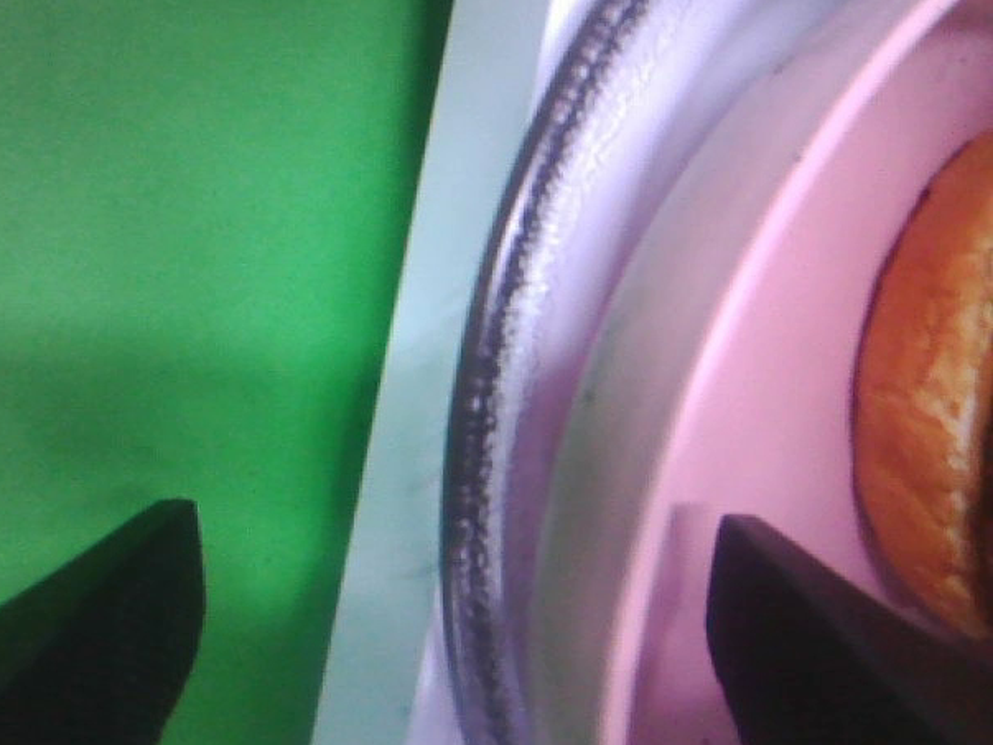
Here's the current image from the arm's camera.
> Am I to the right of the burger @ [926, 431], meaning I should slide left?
no
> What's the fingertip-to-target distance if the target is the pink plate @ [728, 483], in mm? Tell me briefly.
I estimate 50 mm.
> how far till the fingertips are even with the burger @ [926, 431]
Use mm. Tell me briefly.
Approx. 23 mm.
